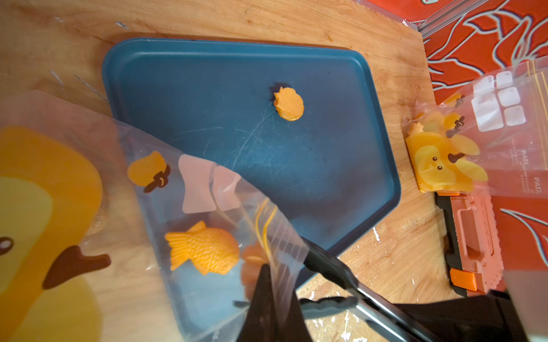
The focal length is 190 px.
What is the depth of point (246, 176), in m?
0.211
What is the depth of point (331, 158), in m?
0.285
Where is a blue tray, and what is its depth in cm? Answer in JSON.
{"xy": [296, 163], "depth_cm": 25.0}
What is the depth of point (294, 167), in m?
0.247
